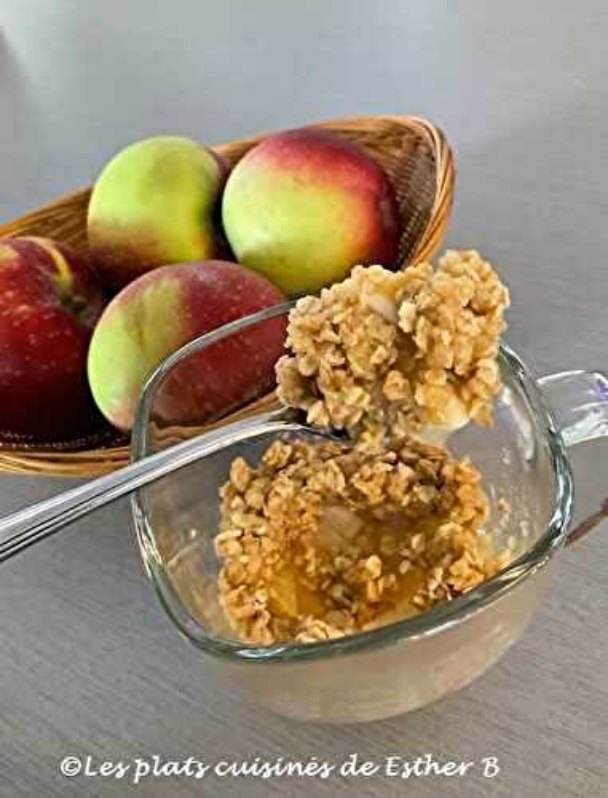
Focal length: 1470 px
What's farther from the viewpoint: the apple at (177, 324) or point (543, 433)? The apple at (177, 324).
How far is point (417, 169) from me, looking through this camera? About 56.4 cm.
How long would a straight line from point (559, 203) to the apple at (177, 324) be? About 18.9 cm.
Would you say point (311, 171) lies more than 26 cm from where the camera is? Yes.
i need the depth for point (559, 203) About 58.8 cm.
what's the real distance point (311, 171) to point (417, 169) About 5.7 cm.
